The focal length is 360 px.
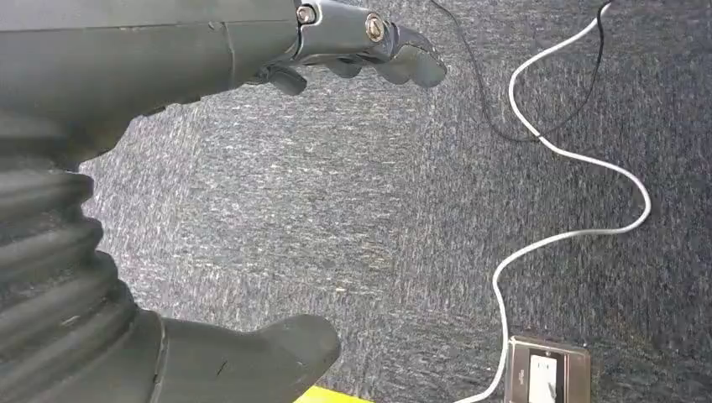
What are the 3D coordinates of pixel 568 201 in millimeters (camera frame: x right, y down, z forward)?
(330, -4, 572)

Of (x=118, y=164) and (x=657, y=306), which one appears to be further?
(x=118, y=164)

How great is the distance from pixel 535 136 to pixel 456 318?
33.4 cm

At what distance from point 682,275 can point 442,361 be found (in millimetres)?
367

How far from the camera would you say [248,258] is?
2.277ft

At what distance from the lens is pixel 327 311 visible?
0.628m

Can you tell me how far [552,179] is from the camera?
23.11 inches

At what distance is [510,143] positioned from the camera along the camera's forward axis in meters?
0.621

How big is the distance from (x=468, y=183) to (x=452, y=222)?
0.242 ft

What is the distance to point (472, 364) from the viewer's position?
54.9 cm

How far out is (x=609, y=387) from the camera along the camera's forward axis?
1.622 feet

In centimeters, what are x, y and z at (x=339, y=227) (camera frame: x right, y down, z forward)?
(-4.2, 4.3, 66.2)

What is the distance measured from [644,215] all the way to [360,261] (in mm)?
448

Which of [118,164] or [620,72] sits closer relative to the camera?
[620,72]

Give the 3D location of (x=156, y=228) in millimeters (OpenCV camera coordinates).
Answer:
(-440, 54, 764)

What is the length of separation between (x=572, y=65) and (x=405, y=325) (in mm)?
534

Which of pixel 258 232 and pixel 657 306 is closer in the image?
pixel 657 306

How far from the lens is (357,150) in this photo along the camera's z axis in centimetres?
69.4

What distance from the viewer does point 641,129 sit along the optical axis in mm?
571

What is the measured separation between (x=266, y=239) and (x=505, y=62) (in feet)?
1.835

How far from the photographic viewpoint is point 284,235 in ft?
2.252
